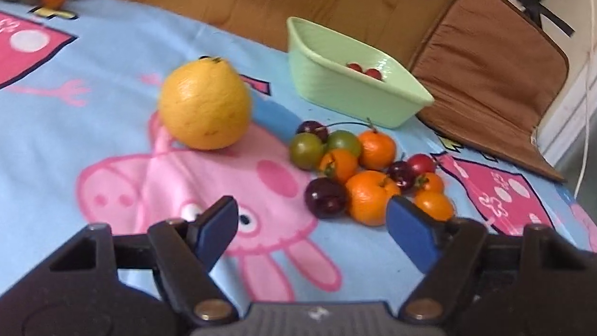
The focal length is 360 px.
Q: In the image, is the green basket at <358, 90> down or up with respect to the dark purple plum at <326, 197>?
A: up
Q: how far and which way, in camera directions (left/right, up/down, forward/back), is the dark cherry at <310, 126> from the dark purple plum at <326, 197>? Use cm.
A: left 1.2cm, up 4.5cm, forward 5.6cm
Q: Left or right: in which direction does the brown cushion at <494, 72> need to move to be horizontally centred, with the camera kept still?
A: left
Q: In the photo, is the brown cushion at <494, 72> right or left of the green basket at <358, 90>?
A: right
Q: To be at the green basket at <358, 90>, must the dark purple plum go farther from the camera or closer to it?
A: farther
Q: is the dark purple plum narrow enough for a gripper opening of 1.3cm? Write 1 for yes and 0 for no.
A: 0
